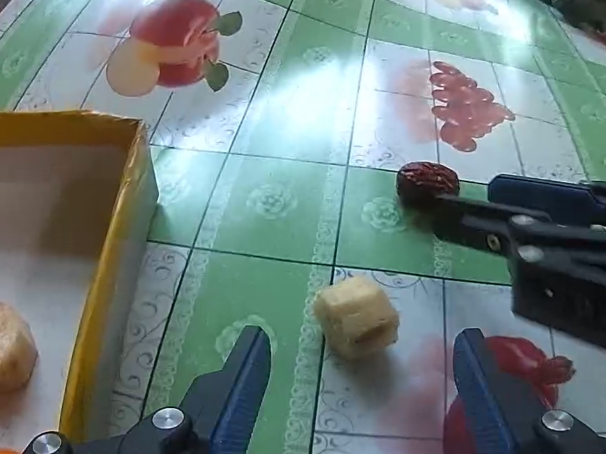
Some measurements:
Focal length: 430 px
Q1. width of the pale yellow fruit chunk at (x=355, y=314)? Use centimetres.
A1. I'd put it at 2.5 cm.

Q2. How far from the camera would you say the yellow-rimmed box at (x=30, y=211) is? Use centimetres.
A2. Estimated at 15.9 cm.

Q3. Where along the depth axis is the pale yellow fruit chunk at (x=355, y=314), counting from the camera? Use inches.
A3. The depth is 5.4 in.

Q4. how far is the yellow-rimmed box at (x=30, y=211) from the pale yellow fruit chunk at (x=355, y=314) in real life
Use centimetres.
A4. 16.0 cm or so.

